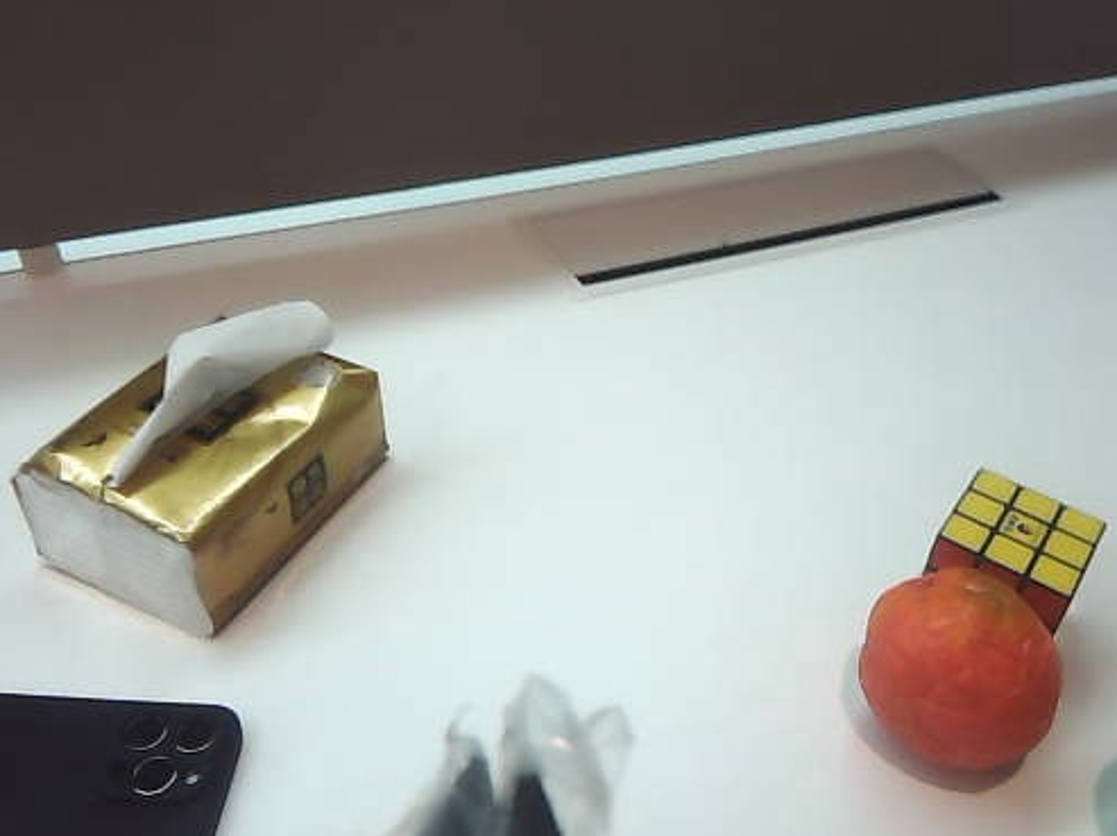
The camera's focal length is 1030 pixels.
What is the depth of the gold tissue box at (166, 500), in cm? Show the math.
Actual size ≈ 13.5 cm
Edges: (90, 580), (303, 358)
Size in pixels = √((303 − 90)² + (580 − 358)²) = 308 px
Distance from the camera = focal length × actual size ÷ size in pixels = 1030 × 13.5 ÷ 308 = 45.1 cm
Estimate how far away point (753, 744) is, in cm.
42.1
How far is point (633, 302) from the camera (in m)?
0.674
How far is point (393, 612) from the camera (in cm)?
46.2
